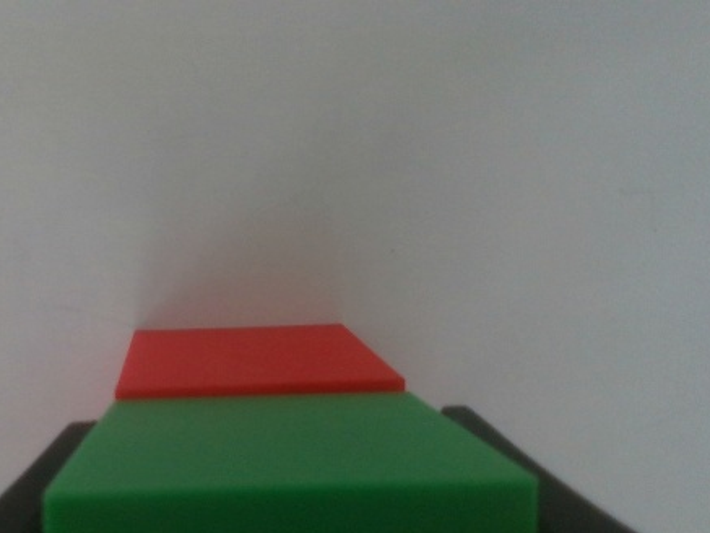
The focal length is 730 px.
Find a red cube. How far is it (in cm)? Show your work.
Location: (257, 358)
Endpoints: (124, 365), (379, 357)
Apparent size = √((379 - 124)² + (365 - 357)²) = 255 px
Actual size ≈ 5.6 cm
Distance from the camera = focal length · actual size / apparent size = 730 · 5.6 / 255 = 16.0 cm
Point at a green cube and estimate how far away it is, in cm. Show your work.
Location: (293, 486)
Endpoints: (49, 489), (536, 489)
Apparent size = 536 - 49 = 487 px
Actual size ≈ 5.7 cm
Distance from the camera = focal length · actual size / apparent size = 730 · 5.7 / 487 = 8.5 cm
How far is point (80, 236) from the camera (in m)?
0.170
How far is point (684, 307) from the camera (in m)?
0.184
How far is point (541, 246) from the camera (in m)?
0.178
